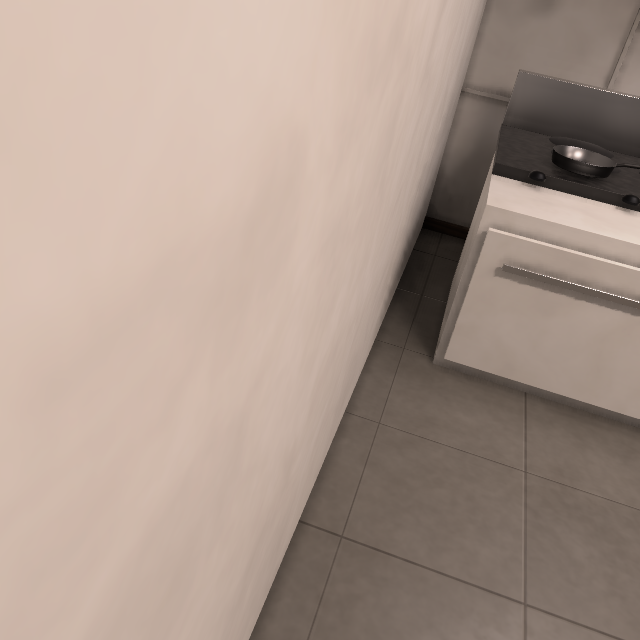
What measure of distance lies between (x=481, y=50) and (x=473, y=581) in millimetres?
3144

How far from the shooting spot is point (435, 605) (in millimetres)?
1802

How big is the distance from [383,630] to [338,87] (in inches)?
59.93

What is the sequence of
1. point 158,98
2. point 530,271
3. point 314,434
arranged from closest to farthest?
1. point 158,98
2. point 314,434
3. point 530,271

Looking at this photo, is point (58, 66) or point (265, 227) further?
point (265, 227)

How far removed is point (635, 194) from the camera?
2742 millimetres

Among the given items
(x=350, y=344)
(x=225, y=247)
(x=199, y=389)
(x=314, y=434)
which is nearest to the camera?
(x=225, y=247)

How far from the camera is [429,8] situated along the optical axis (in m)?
1.338

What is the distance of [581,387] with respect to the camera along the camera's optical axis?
2.655m

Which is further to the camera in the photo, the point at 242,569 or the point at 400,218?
the point at 400,218

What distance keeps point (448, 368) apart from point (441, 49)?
4.895ft

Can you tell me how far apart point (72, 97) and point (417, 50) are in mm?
1233

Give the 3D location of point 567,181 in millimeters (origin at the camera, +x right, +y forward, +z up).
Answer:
(1136, 2745, 635)

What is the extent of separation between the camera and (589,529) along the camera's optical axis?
7.094 feet

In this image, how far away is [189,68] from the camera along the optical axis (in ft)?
1.242

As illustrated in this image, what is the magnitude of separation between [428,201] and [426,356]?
154.6cm

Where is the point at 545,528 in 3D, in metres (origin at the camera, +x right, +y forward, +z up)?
(0.803, 2.131, -0.742)

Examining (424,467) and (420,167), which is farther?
(420,167)

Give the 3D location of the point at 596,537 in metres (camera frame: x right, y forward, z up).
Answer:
(0.987, 2.136, -0.776)

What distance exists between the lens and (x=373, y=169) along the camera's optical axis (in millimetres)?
1251

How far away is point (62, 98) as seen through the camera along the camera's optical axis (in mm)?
274

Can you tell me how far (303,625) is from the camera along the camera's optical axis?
66.11 inches

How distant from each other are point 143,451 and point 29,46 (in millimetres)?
334
